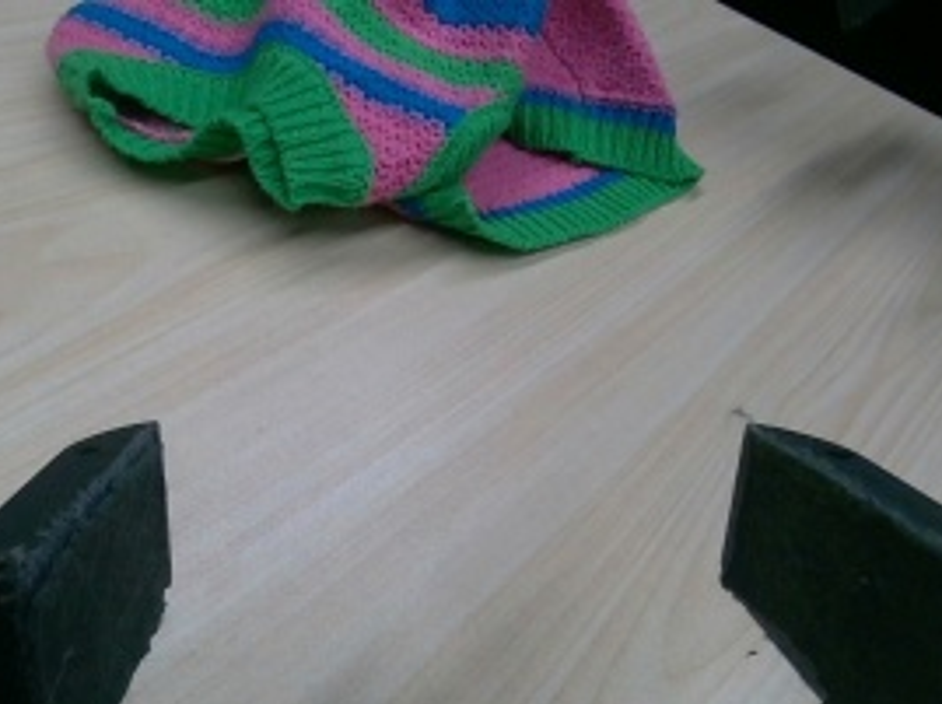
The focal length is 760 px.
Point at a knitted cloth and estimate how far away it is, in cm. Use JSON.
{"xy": [471, 113], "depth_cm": 22.7}
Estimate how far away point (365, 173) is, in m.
0.211
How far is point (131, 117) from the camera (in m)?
0.235
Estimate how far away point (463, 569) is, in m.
0.169
